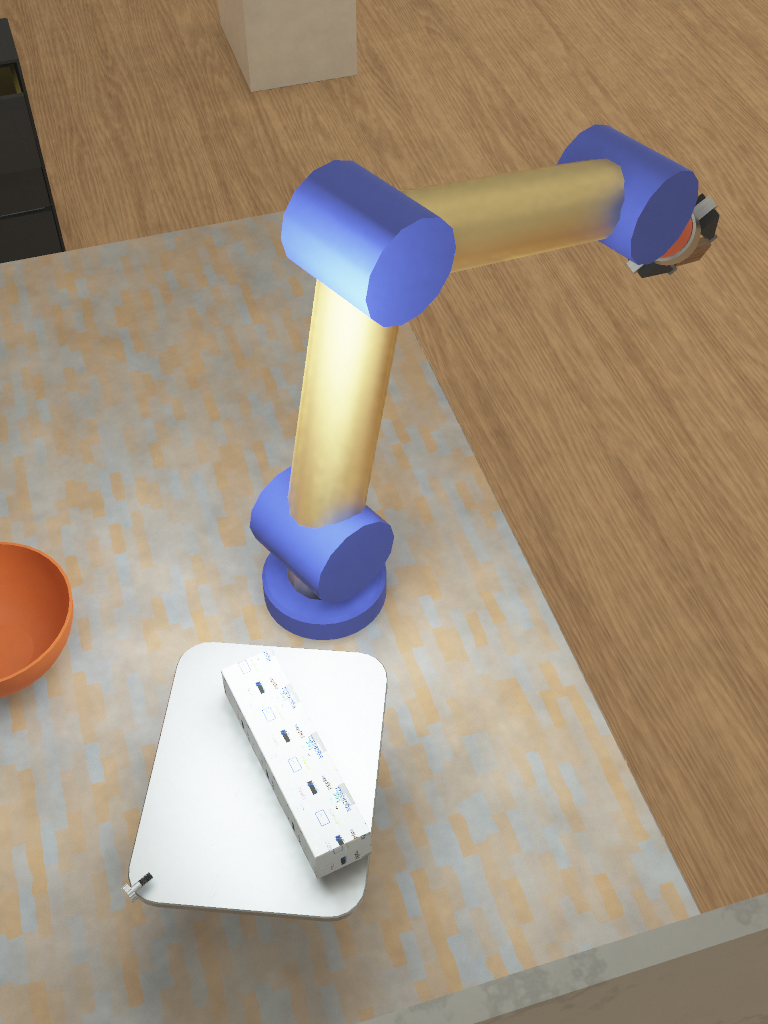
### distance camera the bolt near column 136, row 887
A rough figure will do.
Around 0.93 m

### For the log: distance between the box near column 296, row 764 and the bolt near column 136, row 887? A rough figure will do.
Around 0.15 m

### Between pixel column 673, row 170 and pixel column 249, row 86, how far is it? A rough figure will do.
Around 2.66 m

